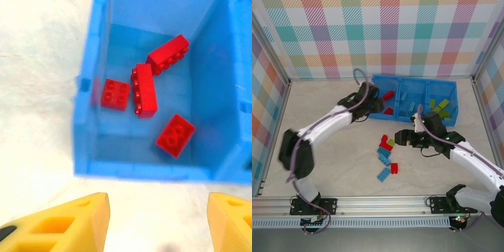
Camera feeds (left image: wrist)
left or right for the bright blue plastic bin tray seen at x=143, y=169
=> My answer: left.
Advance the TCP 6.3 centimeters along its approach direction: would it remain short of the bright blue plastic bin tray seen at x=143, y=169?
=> yep
